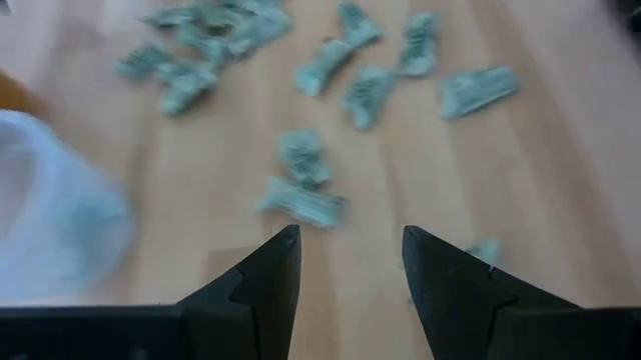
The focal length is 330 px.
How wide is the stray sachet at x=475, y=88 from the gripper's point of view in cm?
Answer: 2.7 centimetres.
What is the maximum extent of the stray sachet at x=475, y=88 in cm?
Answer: 5.5 centimetres.
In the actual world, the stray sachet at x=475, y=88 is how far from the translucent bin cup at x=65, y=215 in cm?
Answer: 26.3 centimetres.
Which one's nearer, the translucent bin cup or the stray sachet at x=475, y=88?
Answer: The translucent bin cup.
